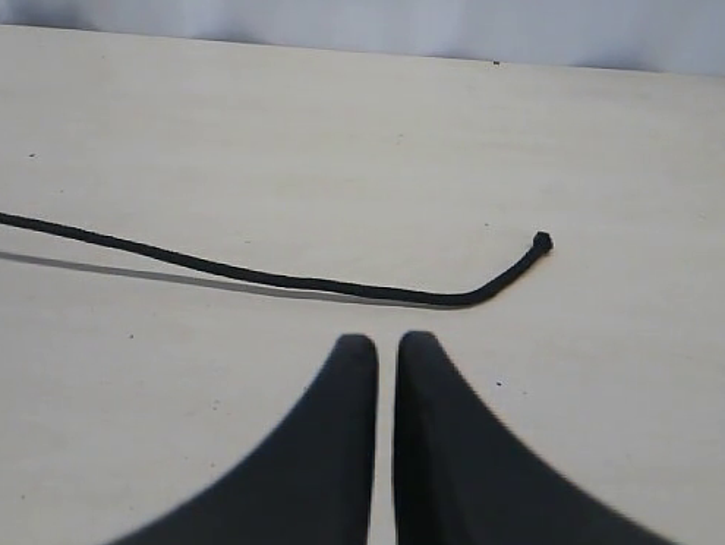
Prompt: Need depth of the point at (123, 46) from the camera.
Response: Depth: 66.8 cm.

Prompt: Along the viewing direction, how far away is the point at (82, 471)?
Response: Its depth is about 32.1 cm.

Prompt: What's the camera's distance to the point at (305, 175)?
Response: It's roughly 51.7 cm from the lens.

Prompt: Depth to the point at (79, 139), please.
Response: The camera is 53.2 cm from the point at (79, 139).

Prompt: Looking at this photo, what's the depth of the point at (422, 296)?
Response: 42.2 cm.

Prompt: Range to the point at (53, 129)?
Response: It's 54.0 cm away.

Prompt: How far from the camera would you say the point at (227, 290) is?
Response: I'd estimate 41.7 cm.

Prompt: How far does the point at (53, 129) sit from the point at (305, 175)?
Response: Roughly 19.6 cm in a straight line.

